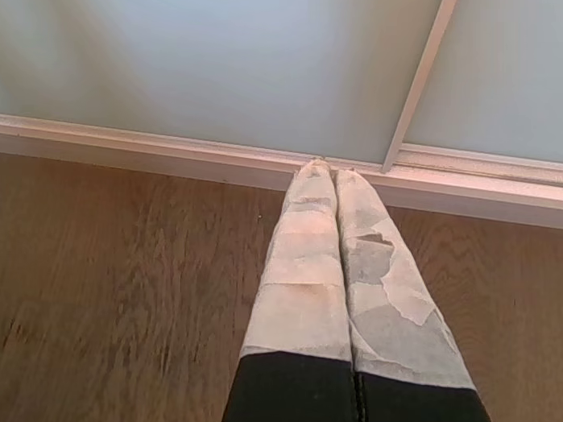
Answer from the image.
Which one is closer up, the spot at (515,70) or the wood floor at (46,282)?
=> the spot at (515,70)
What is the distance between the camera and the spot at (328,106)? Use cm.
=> around 65 cm
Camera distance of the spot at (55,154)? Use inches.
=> around 32 in
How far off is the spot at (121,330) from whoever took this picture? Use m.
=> around 0.72 m
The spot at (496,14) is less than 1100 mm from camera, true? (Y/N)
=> Y
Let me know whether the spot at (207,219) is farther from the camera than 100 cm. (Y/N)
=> N
